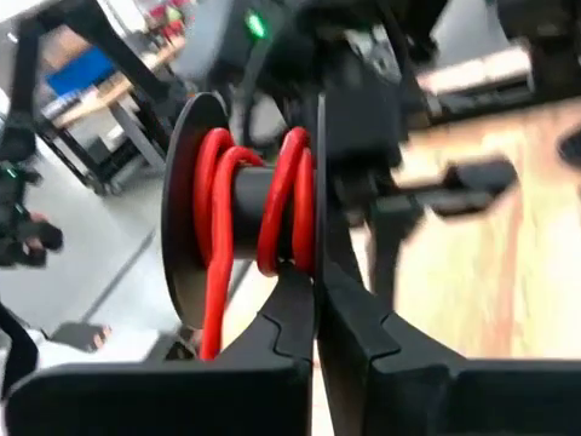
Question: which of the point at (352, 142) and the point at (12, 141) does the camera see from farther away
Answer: The farther one is the point at (12, 141).

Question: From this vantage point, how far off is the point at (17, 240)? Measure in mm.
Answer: Its depth is about 482 millimetres.

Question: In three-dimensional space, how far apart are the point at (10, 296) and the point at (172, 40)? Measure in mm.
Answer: Close to 2423 millimetres.

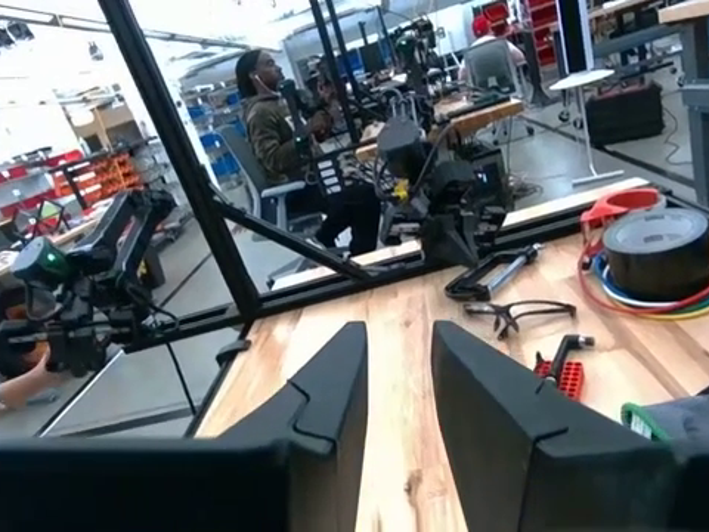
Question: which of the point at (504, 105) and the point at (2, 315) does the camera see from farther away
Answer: The farther one is the point at (2, 315).

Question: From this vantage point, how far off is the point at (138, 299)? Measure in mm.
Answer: Its depth is about 905 millimetres.

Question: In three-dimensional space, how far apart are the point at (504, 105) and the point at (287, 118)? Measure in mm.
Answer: Close to 1087 millimetres.

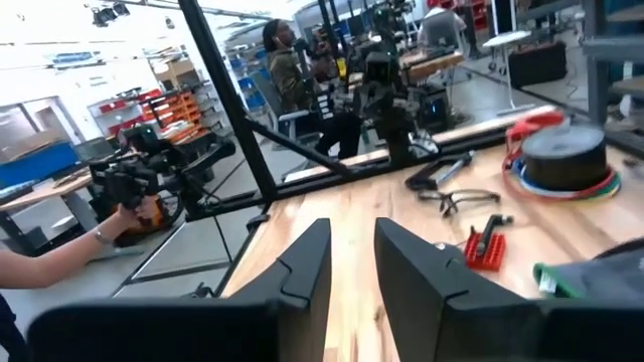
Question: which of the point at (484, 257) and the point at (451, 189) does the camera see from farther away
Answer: The farther one is the point at (451, 189).

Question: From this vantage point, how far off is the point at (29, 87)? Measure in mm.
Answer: Its depth is about 4165 millimetres.

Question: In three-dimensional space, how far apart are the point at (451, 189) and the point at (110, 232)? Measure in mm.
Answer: Close to 785 millimetres.

